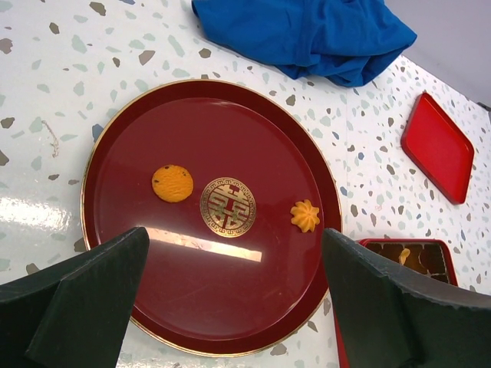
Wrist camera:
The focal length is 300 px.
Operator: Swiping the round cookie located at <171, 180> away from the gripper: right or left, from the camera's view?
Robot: left
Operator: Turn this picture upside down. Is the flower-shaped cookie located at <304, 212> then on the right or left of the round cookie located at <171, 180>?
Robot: left
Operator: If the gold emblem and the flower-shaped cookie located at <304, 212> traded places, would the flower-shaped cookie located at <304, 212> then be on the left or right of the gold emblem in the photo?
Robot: left
